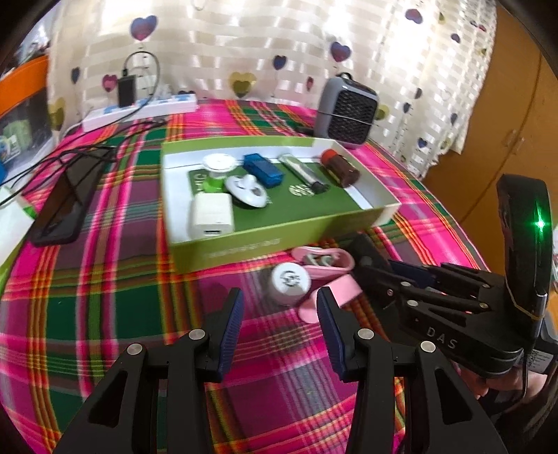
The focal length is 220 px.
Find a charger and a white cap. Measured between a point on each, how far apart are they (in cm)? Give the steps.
Charger: at (212, 218), depth ≈ 15.7 cm
White cap: at (289, 283), depth ≈ 14.4 cm
Difference in the image plane ≈ 7.3 cm
Depth difference = 15.7 - 14.4 = 1.3 cm
Total distance = √(difference in the image plane² + depth difference²) = √(7.3² + 1.3²) = 7.4 cm
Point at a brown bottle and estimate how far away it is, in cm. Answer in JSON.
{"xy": [344, 172], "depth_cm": 25.1}
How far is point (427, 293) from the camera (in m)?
0.111
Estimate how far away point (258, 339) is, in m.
0.128
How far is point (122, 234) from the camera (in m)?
0.151
